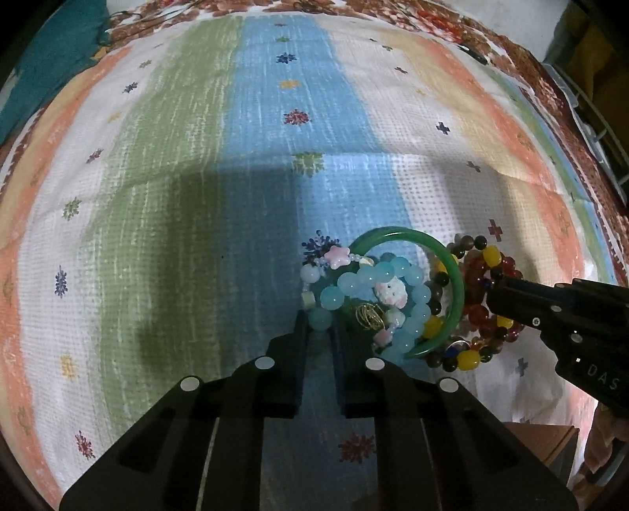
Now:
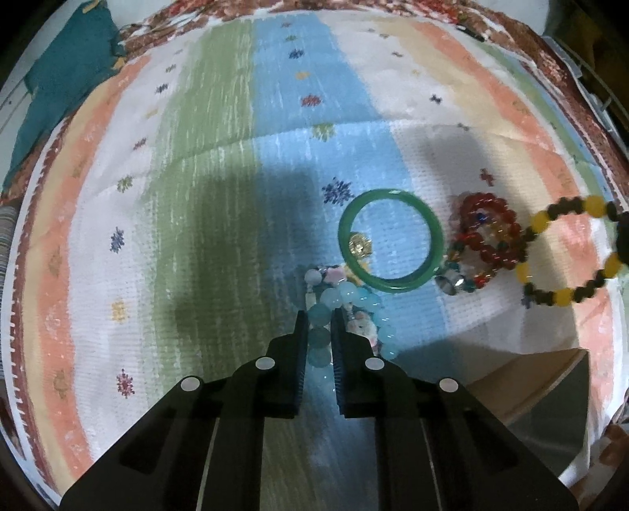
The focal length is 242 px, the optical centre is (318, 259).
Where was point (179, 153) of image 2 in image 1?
[131, 175]
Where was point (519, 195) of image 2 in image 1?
[524, 247]
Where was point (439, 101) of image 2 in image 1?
[447, 131]
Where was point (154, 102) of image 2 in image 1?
[119, 104]
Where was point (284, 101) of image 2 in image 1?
[264, 116]
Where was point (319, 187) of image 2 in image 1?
[297, 242]
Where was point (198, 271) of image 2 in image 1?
[146, 343]
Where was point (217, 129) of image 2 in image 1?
[178, 147]
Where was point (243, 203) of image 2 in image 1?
[200, 259]
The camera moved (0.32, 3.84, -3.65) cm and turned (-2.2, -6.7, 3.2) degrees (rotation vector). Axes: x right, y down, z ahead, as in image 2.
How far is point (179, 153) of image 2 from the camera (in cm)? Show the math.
Match in image 1: (131, 175)
Lens distortion: too large to triangulate
Depth ~ 17.9 cm
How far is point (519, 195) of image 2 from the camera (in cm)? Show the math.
Match in image 1: (524, 247)
Lens distortion: too large to triangulate
Depth ~ 17.2 cm
